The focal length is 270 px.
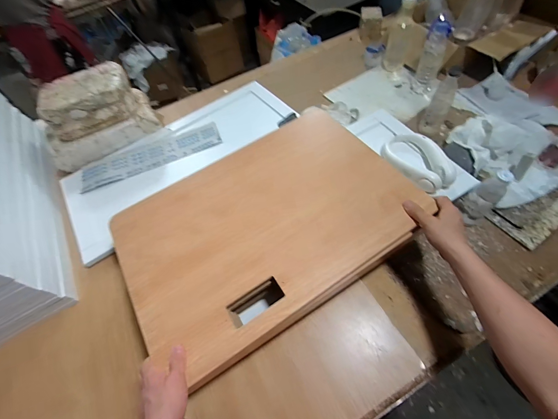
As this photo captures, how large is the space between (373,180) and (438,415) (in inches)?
45.74

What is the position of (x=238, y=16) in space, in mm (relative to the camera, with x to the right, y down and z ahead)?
(-337, -1623, 2275)

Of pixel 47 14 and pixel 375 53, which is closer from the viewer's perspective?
pixel 375 53

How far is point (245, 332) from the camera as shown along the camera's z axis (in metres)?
0.438

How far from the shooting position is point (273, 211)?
0.550m

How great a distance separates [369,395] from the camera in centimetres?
51.3

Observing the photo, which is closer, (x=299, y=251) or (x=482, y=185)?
(x=299, y=251)

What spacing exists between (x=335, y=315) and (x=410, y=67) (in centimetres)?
92.8

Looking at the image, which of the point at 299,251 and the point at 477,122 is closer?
the point at 299,251

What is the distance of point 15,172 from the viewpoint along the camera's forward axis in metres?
0.710

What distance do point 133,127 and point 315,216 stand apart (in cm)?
70.1

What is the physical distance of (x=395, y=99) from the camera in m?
0.985

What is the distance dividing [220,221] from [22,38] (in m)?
1.978

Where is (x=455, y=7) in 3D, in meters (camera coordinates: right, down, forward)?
(0.667, -0.761, 1.023)

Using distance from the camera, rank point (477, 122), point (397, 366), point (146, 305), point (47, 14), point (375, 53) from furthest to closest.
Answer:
point (47, 14)
point (375, 53)
point (477, 122)
point (397, 366)
point (146, 305)

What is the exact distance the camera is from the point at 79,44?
5.558 ft

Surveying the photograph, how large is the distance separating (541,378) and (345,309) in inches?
12.60

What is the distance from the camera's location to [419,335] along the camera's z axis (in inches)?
22.27

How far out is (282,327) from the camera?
1.908 feet

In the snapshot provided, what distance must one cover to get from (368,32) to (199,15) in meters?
1.775

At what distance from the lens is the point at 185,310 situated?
0.470 metres

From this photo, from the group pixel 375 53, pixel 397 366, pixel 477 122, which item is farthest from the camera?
pixel 375 53

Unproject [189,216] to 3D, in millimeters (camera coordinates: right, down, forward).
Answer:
(-189, 15, 571)
